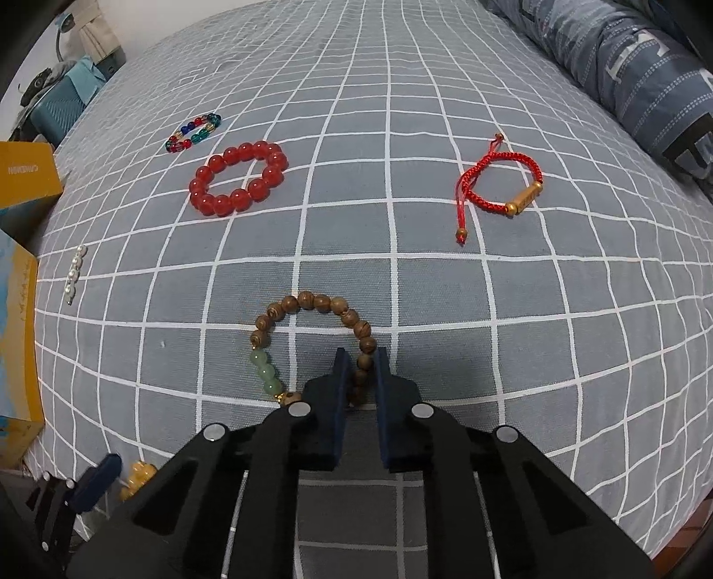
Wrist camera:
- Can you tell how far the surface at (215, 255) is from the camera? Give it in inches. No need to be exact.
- Approx. 6 in.
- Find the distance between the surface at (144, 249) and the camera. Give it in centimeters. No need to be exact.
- Approx. 15 cm.
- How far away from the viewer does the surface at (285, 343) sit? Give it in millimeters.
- Approx. 124 mm.
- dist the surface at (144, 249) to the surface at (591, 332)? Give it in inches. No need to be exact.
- Approx. 12 in.
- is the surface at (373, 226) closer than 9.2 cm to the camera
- No.
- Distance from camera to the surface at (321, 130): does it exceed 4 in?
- Yes.
